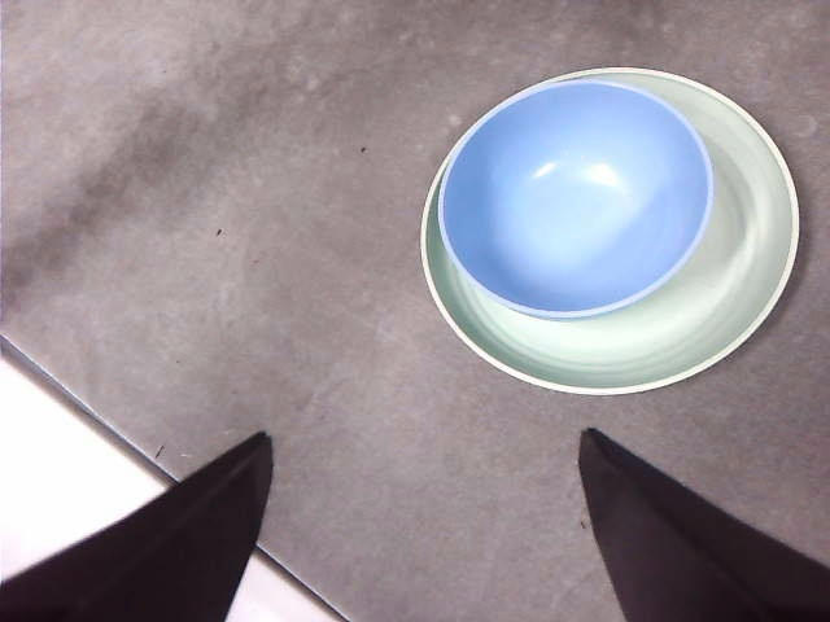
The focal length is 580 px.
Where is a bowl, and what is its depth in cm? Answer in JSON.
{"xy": [575, 195], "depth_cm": 36.9}
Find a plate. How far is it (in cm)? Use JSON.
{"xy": [643, 346], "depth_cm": 31.8}
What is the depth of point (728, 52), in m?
0.371
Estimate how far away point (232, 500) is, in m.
0.101
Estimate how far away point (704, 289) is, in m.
0.321
